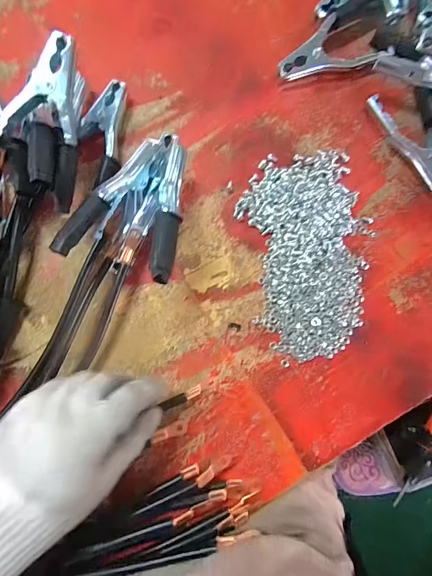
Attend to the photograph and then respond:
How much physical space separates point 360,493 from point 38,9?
0.911 meters

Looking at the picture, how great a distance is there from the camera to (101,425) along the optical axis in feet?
0.706

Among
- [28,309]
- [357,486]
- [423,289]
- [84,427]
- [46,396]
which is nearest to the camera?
[84,427]

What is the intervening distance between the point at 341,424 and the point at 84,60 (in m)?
0.493

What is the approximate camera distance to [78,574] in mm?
253

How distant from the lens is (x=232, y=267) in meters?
0.348

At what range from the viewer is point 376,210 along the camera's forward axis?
0.367 meters

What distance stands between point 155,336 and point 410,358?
276 millimetres

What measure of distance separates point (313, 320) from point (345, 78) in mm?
297

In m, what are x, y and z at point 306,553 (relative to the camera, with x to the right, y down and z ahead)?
(0.073, 0.217, 0.264)

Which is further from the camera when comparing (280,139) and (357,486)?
(357,486)

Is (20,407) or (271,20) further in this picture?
(271,20)

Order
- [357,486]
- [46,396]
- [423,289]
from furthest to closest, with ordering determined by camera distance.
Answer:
[357,486], [423,289], [46,396]

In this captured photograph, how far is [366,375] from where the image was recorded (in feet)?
1.123

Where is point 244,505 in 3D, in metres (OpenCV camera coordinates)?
(0.027, 0.207, 0.307)

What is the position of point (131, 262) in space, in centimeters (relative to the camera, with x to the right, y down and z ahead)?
(-8.4, -2.5, 31.8)

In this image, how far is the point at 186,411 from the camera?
1.066ft

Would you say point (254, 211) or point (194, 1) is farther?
point (194, 1)

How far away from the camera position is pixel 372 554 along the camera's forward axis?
40.82 inches

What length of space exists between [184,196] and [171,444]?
0.857 ft

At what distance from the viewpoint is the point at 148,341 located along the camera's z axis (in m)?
0.331

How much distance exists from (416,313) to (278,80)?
1.023ft

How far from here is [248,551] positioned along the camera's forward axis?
22.9 centimetres
